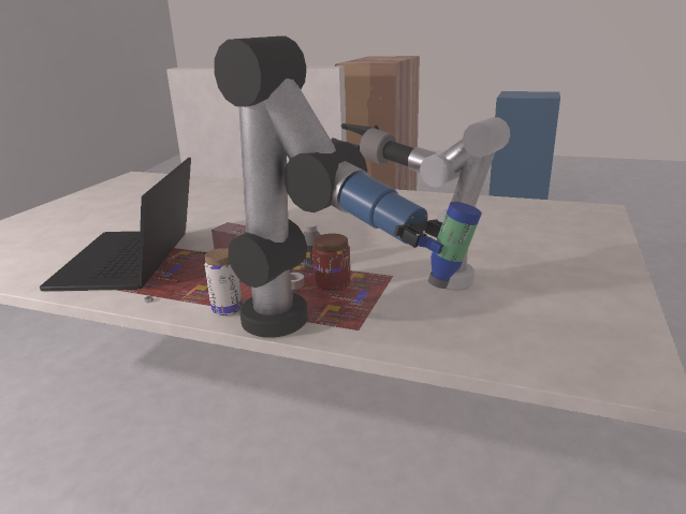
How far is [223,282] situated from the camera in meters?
1.057

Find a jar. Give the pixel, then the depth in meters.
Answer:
(331,262), 1.145 meters

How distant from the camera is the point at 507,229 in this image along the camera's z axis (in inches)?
58.40

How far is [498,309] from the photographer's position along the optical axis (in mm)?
1080

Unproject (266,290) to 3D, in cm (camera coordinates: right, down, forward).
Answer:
(-14.3, 6.2, 99.7)

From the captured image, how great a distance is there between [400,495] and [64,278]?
42.08 inches

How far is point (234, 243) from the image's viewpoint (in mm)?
969

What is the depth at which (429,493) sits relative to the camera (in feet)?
5.020

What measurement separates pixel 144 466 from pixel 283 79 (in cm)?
134.3

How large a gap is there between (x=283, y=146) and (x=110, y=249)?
75.5 cm

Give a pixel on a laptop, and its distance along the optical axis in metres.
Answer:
[121,248], 1.413 metres

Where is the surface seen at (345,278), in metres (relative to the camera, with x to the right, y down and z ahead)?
(0.005, 0.047, 1.174)

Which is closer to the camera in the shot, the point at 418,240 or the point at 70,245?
the point at 418,240

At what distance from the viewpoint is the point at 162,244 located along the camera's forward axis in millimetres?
1320

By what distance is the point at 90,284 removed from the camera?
121.9 centimetres

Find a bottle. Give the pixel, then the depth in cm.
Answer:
(453, 241), 74.9 cm

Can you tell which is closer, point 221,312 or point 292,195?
point 292,195

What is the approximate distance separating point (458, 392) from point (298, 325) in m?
1.101

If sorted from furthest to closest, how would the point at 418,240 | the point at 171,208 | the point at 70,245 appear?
the point at 70,245, the point at 171,208, the point at 418,240

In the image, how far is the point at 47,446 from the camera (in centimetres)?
174.9
